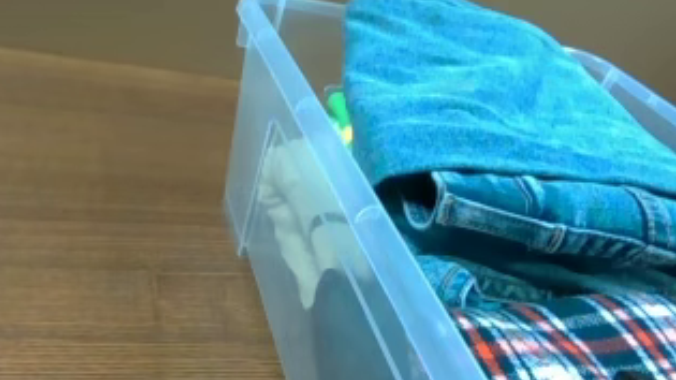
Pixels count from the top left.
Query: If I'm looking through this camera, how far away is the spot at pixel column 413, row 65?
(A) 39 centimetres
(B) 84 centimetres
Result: (A)
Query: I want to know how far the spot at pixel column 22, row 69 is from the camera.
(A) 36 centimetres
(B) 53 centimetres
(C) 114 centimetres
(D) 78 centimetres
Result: (B)
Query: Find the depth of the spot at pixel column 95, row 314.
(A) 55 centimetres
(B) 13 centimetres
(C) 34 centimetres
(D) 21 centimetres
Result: (C)
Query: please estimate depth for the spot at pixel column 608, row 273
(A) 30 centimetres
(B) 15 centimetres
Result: (A)
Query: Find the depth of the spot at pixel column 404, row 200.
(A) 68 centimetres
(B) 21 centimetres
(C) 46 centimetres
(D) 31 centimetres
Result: (D)
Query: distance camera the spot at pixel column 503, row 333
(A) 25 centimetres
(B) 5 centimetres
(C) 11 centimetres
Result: (A)
